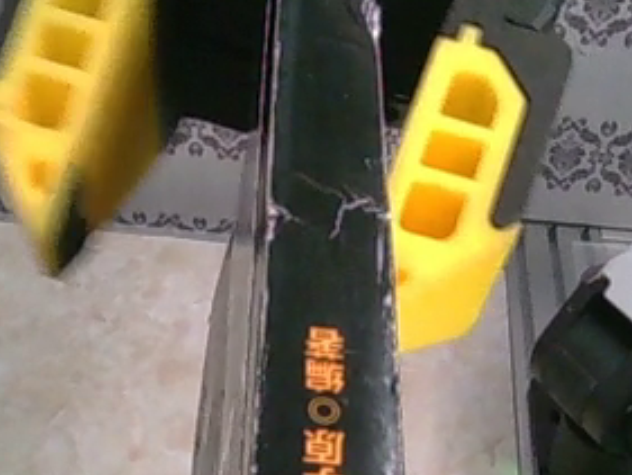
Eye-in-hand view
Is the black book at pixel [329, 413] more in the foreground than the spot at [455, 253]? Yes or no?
yes

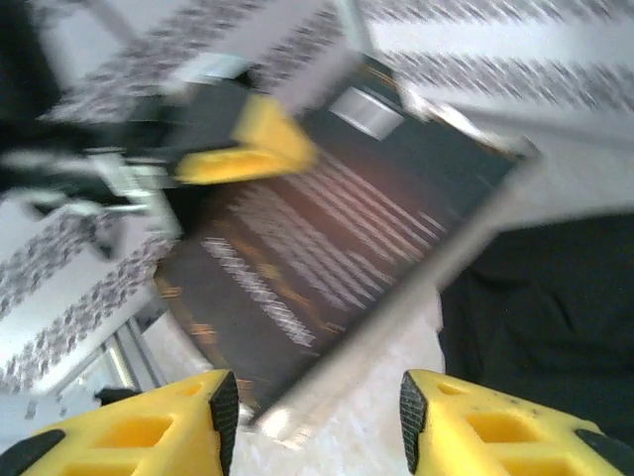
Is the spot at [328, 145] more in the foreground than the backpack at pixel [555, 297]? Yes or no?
yes

